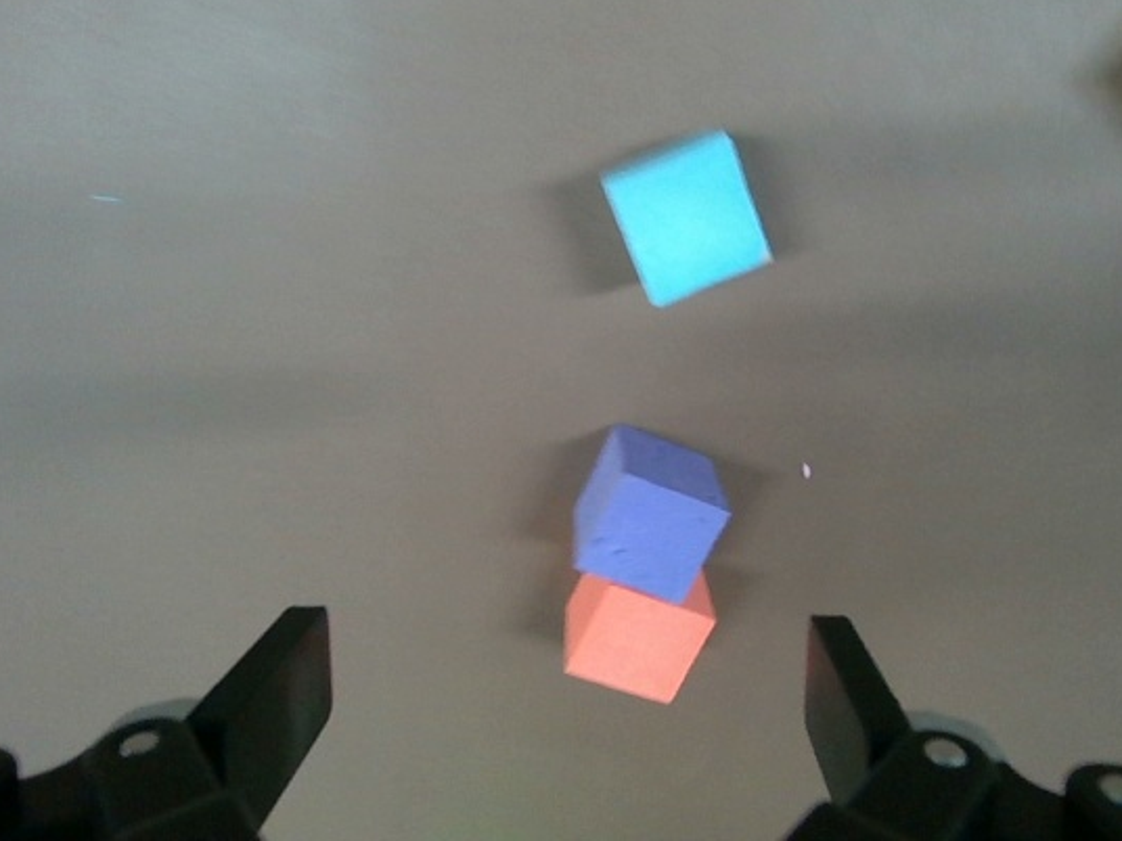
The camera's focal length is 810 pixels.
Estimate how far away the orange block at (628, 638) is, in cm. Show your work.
True span: about 8.0 cm
Endpoints: (564, 638), (708, 638)
Apparent span = 708 - 564 = 144 px
Distance = focal length * true span / apparent span = 810 * 8.0 / 144 = 45.0 cm
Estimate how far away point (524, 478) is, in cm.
46.5
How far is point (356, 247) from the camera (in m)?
0.418
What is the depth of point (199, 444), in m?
0.445
